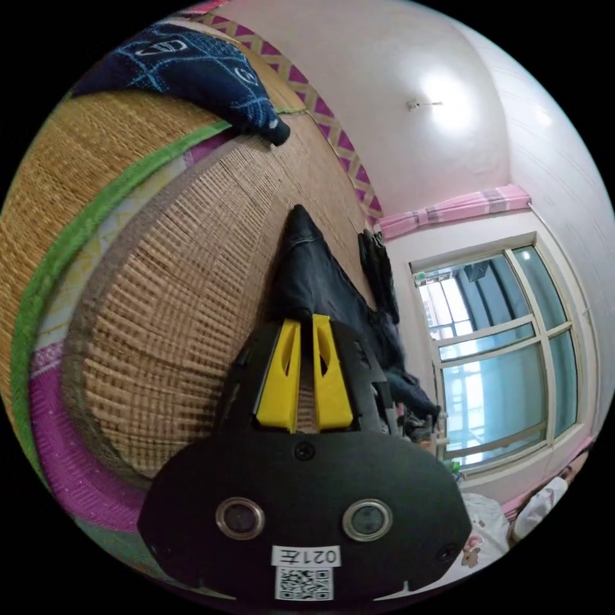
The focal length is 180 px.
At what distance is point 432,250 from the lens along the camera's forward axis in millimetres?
1956

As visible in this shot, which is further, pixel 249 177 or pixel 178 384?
pixel 249 177

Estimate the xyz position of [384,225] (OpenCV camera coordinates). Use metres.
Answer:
(1.058, -1.256, 2.276)

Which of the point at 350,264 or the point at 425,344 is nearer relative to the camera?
the point at 350,264

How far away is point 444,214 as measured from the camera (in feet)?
6.060

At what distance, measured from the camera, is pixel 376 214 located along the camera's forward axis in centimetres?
245.0

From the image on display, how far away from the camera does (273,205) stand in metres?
0.272

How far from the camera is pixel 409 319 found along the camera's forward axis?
1863 millimetres

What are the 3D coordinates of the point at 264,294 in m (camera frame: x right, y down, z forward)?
(-0.055, -0.023, 0.213)

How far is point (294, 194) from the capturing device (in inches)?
14.02

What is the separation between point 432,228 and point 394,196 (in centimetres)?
71.1

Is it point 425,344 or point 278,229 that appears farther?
point 425,344

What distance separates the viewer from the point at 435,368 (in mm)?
1653

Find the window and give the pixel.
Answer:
(496, 358)

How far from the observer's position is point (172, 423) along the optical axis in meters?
0.091

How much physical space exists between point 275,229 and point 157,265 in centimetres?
19.2

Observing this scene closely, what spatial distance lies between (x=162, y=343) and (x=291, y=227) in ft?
0.856

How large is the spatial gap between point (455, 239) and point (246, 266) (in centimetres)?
271.6
